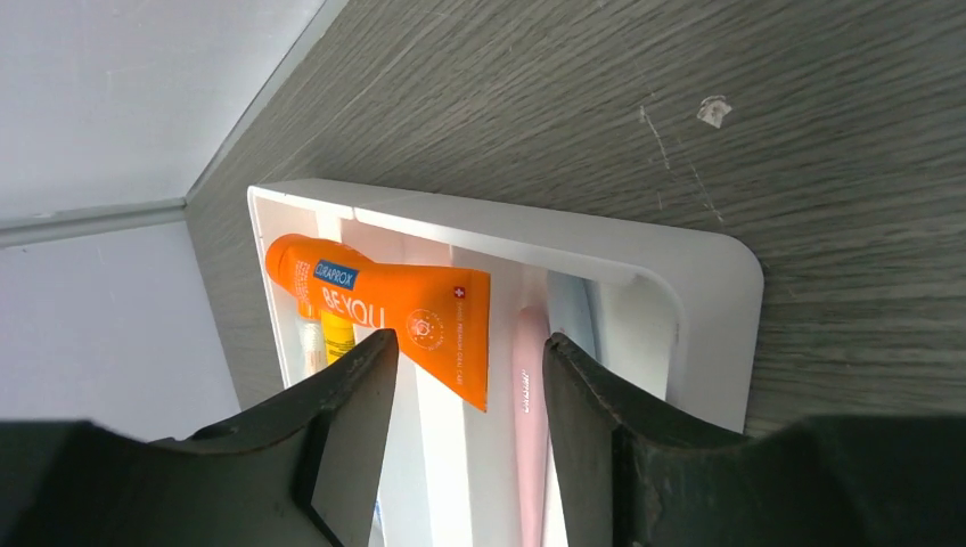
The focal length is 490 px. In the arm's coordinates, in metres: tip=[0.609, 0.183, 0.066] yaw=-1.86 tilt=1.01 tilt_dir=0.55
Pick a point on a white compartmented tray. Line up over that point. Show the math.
White compartmented tray: pixel (676, 287)
Spot straight below the gripper: (476, 336)
Error right in the picture ~ 0.062 m
Error up in the picture ~ 0.030 m
Picture right, in the arm's axes = (cos(yaw), sin(yaw)) = (cos(-1.86), sin(-1.86)) = (-0.285, -0.958)
Picture up, in the arm's axes = (-sin(yaw), cos(yaw)) = (0.958, -0.285)
Move = error right * picture right + error up * picture up = 0.062 * (-0.285, -0.958) + 0.030 * (0.958, -0.285) = (0.011, -0.068) m
Goal = tip + move = (0.609, 0.183) + (0.011, -0.068) = (0.620, 0.115) m
Distance to move = sqrt(0.011**2 + (-0.068)**2) = 0.069 m
Lined up before the move (within 0.02 m)? 0.069 >= 0.02, so no
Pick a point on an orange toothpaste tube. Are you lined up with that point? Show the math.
Orange toothpaste tube: pixel (427, 301)
Spot straight below the gripper: (476, 336)
Error right in the picture ~ -0.016 m
Error up in the picture ~ 0.009 m
Picture right, in the arm's axes = (cos(yaw), sin(yaw)) = (cos(-1.86), sin(-1.86)) = (-0.285, -0.958)
Picture up, in the arm's axes = (-sin(yaw), cos(yaw)) = (0.958, -0.285)
Move = error right * picture right + error up * picture up = -0.016 * (-0.285, -0.958) + 0.009 * (0.958, -0.285) = (0.013, 0.013) m
Goal = tip + move = (0.609, 0.183) + (0.013, 0.013) = (0.622, 0.196) m
Distance to move = sqrt(0.013**2 + 0.013**2) = 0.018 m
Lined up (within 0.02 m)? 0.018 < 0.02, so yes
